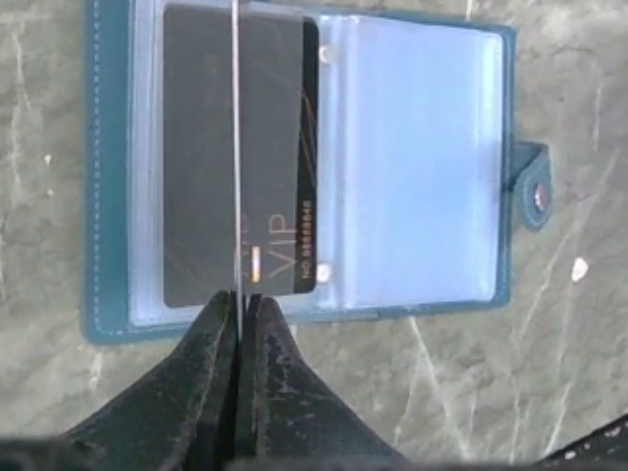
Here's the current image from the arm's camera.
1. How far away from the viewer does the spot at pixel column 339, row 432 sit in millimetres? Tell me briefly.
About 85 mm.
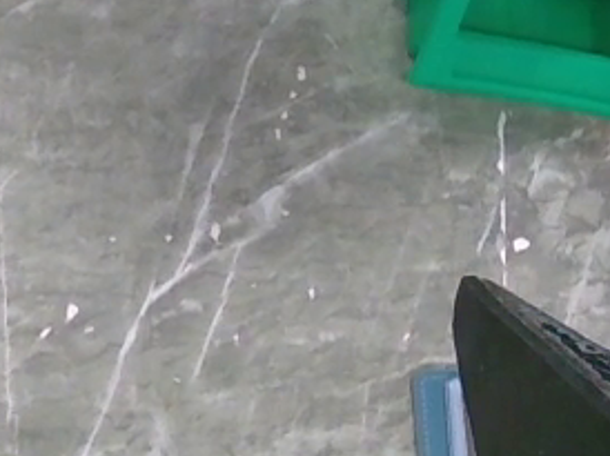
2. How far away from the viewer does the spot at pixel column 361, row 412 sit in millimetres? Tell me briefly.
About 375 mm.
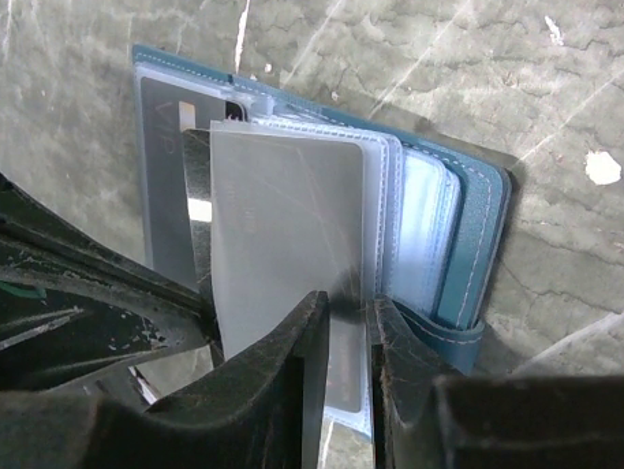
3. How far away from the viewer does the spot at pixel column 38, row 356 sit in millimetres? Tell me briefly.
About 182 mm.
